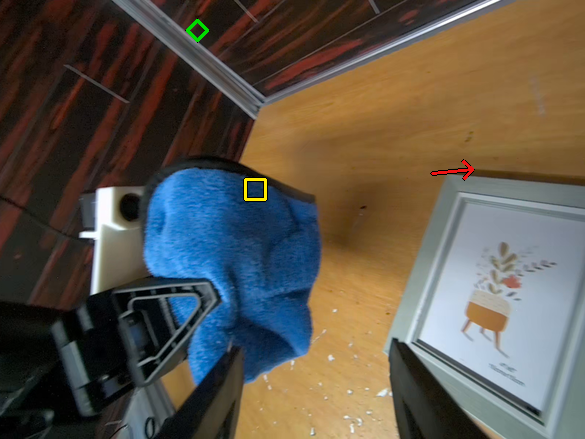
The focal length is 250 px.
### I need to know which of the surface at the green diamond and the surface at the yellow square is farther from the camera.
the surface at the green diamond

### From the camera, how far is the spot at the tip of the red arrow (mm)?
~260 mm

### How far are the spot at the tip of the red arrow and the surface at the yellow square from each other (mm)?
~245 mm

